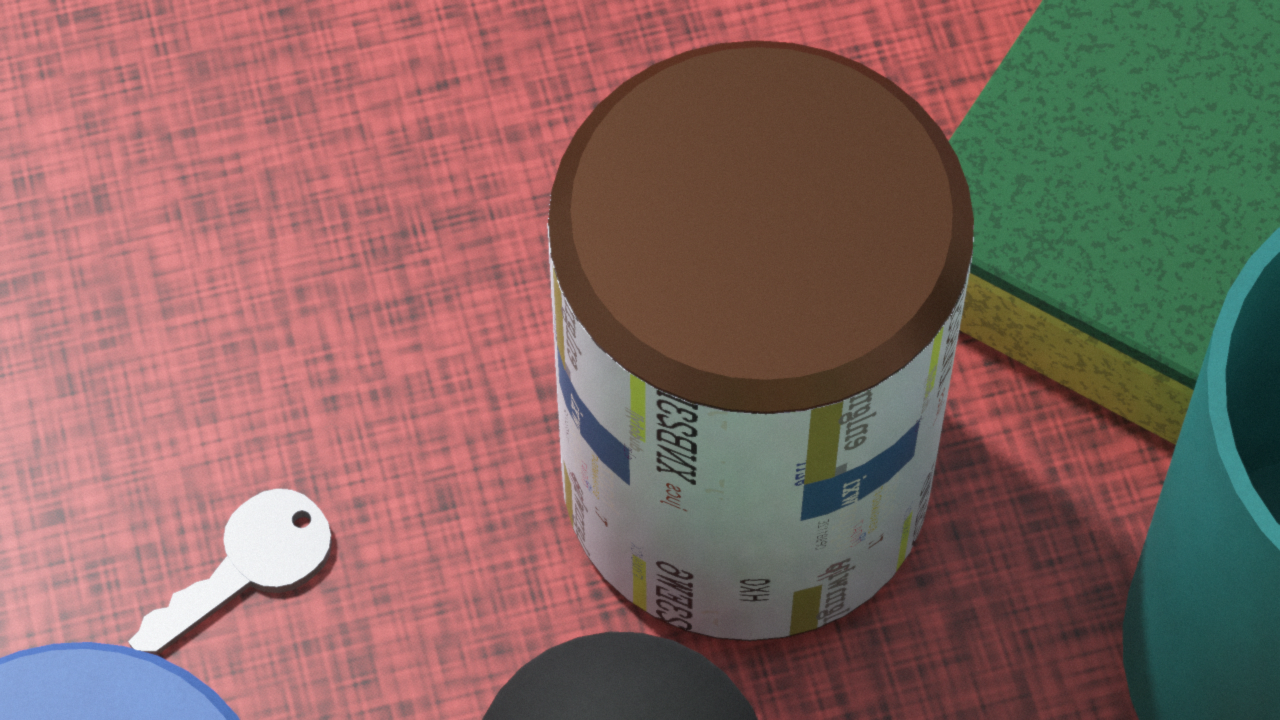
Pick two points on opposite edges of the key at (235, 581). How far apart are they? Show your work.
Real size ≈ 3.8 cm
Endpoints: (178, 639), (313, 504)
Size in the image = √((313 - 178)² + (639 - 504)²) = 191 px
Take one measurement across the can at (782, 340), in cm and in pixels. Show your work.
Real size ≈ 7.1 cm
Endpoints: (554, 340), (956, 340)
Size in the image = 956 - 554 = 402 px
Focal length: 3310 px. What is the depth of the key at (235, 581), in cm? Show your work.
Distance from the camera = focal length × real size / size in the image = 3310 × 3.8 / 191 = 65.9 cm
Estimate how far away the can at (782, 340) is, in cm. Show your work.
Distance from the camera = focal length × real size / size in the image = 3310 × 7.1 / 402 = 58.5 cm
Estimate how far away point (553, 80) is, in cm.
71.2
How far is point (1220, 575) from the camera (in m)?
0.567
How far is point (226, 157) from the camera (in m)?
0.704
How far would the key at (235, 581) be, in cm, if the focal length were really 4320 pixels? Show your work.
Distance from the camera = focal length × real size / size in the image = 4320 × 3.8 / 191 = 85.9 cm
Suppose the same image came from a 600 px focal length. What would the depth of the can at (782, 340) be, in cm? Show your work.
Distance from the camera = focal length × real size / size in the image = 600 × 7.1 / 402 = 10.6 cm
